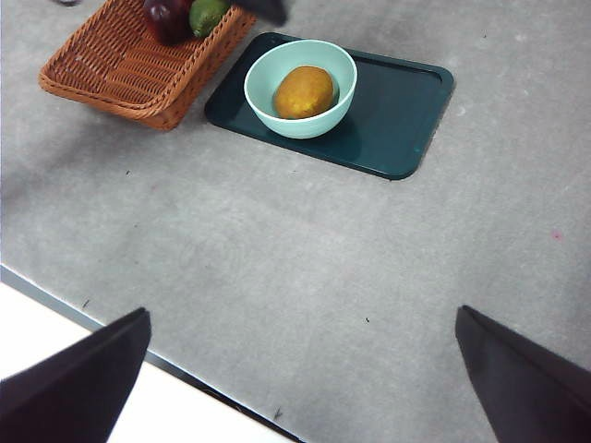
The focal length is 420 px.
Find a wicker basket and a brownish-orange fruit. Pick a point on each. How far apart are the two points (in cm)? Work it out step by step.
Wicker basket: pixel (121, 65), depth ≈ 56.7 cm
Brownish-orange fruit: pixel (304, 90), depth ≈ 44.4 cm
Gap in the image plane ≈ 25.8 cm
Depth gap = 56.7 - 44.4 = 12.3 cm
Distance = sqrt(gap in the image plane^2 + depth gap^2) = sqrt(25.8^2 + 12.3^2) = 28.6 cm
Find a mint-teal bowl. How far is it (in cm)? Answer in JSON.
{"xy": [305, 127], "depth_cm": 42.2}
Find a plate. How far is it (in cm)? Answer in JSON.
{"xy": [397, 111], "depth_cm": 47.1}
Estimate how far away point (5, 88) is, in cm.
59.2
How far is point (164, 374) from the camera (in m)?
0.368
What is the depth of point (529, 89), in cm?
46.3
